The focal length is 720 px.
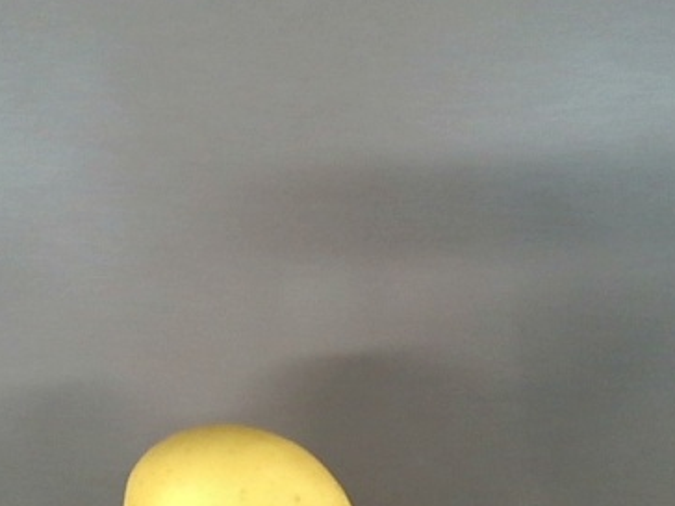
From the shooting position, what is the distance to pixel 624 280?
25.7 centimetres

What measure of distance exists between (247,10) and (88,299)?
0.106 m

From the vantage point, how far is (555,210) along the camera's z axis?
251 mm

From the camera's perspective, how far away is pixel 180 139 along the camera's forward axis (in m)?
0.234

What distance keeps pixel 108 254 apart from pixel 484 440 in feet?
0.478

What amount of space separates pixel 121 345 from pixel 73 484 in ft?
0.173

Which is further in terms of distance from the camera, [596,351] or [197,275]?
[596,351]

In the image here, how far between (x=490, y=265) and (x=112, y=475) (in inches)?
5.87

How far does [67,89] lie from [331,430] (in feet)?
0.465

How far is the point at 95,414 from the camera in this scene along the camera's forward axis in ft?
0.774

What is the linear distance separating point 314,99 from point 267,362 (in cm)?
8.8

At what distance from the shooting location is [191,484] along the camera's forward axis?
0.464ft

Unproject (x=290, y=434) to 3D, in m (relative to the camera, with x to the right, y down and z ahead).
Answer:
(-0.016, 0.063, 0.245)

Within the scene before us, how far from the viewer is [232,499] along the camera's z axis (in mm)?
140

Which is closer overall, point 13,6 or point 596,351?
point 13,6

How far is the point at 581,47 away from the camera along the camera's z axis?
0.248m

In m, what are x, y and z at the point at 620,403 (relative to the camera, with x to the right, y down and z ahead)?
(0.102, 0.054, 0.260)

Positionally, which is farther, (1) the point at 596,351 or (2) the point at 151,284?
(1) the point at 596,351

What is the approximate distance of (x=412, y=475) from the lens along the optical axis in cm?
25.2

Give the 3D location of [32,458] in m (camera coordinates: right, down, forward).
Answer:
(-0.105, 0.070, 0.234)

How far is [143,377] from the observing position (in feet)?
0.779
